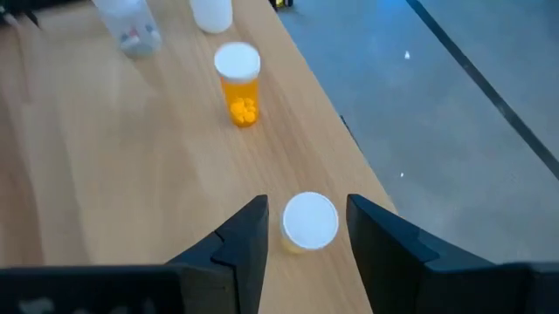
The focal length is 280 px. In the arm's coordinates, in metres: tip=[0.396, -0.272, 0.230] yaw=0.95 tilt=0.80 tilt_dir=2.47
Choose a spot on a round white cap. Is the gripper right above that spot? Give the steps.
Round white cap: pixel (309, 214)
Spot straight below the gripper: (305, 219)
Offset right in the image: about 0.003 m
Offset up in the image: about 0.003 m
Image right, in the arm's axes = (cos(yaw), sin(yaw)) = (cos(0.95), sin(0.95)) = (0.582, 0.813)
Image up, in the arm's axes = (-sin(yaw), cos(yaw)) = (-0.813, 0.582)
Move = offset right * image right + offset up * image up = 0.003 * (0.582, 0.813) + 0.003 * (-0.813, 0.582) = (-0.001, 0.004) m
Target = tip + move = (0.396, -0.272) + (-0.001, 0.004) = (0.395, -0.268) m
Length of the move = sqrt((-0.001)^2 + 0.004^2) = 0.004 m
Lined up (within 0.02 m)? 0.004 < 0.02, so yes
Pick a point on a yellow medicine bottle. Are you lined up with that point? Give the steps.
Yellow medicine bottle: pixel (238, 57)
Spot straight below the gripper: (305, 219)
Offset right in the image: about -0.037 m
Offset up in the image: about 0.094 m
Image right, in the arm's axes = (cos(yaw), sin(yaw)) = (cos(0.95), sin(0.95)) = (0.582, 0.813)
Image up, in the arm's axes = (-sin(yaw), cos(yaw)) = (-0.813, 0.582)
Move = offset right * image right + offset up * image up = -0.037 * (0.582, 0.813) + 0.094 * (-0.813, 0.582) = (-0.098, 0.025) m
Target = tip + move = (0.396, -0.272) + (-0.098, 0.025) = (0.298, -0.247) m
Length of the move = sqrt((-0.098)^2 + 0.025^2) = 0.101 m
Lined up (within 0.02 m)? 0.101 >= 0.02, so no
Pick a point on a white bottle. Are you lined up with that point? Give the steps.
White bottle: pixel (208, 17)
Spot straight below the gripper: (305, 219)
Offset right in the image: about -0.072 m
Offset up in the image: about 0.177 m
Image right, in the arm's axes = (cos(yaw), sin(yaw)) = (cos(0.95), sin(0.95)) = (0.582, 0.813)
Image up, in the arm's axes = (-sin(yaw), cos(yaw)) = (-0.813, 0.582)
Move = offset right * image right + offset up * image up = -0.072 * (0.582, 0.813) + 0.177 * (-0.813, 0.582) = (-0.186, 0.044) m
Target = tip + move = (0.396, -0.272) + (-0.186, 0.044) = (0.210, -0.228) m
Length of the move = sqrt((-0.186)^2 + 0.044^2) = 0.191 m
Lined up (within 0.02 m)? 0.191 >= 0.02, so no
